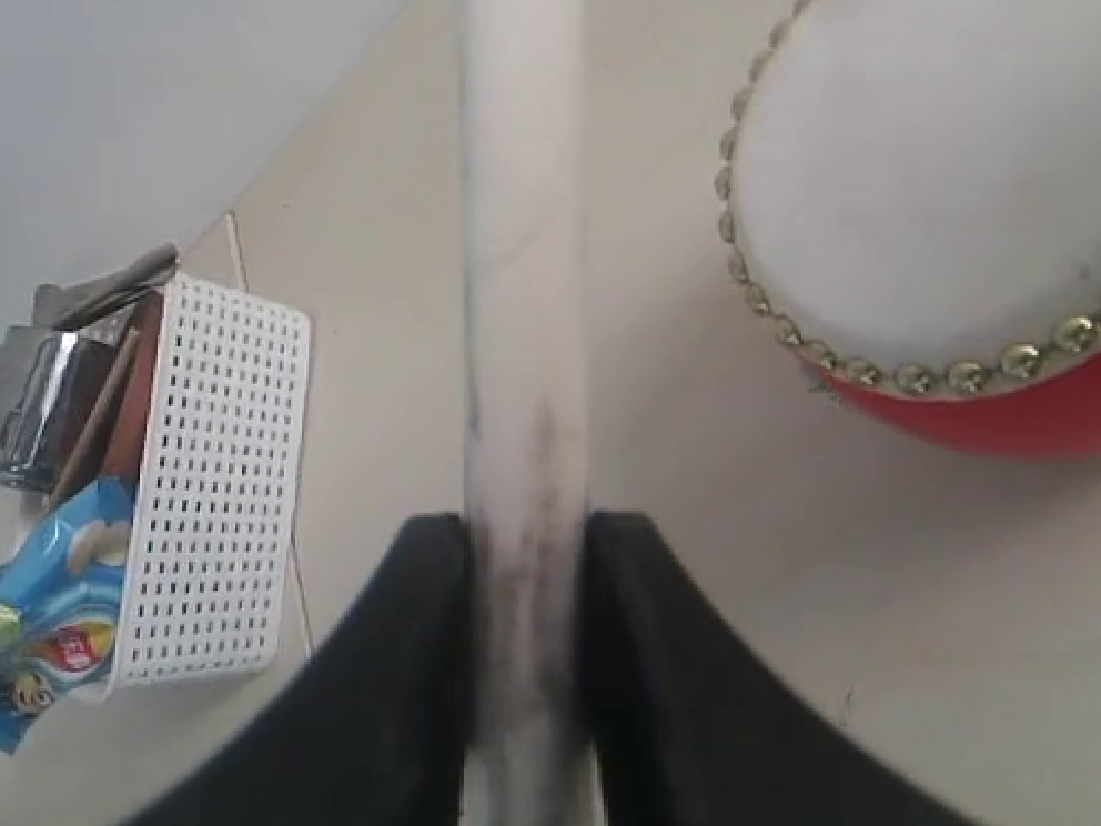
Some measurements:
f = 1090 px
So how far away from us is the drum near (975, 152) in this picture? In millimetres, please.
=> 239 millimetres
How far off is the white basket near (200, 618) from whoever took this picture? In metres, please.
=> 0.543 metres
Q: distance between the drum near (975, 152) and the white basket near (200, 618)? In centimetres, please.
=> 44.0 centimetres
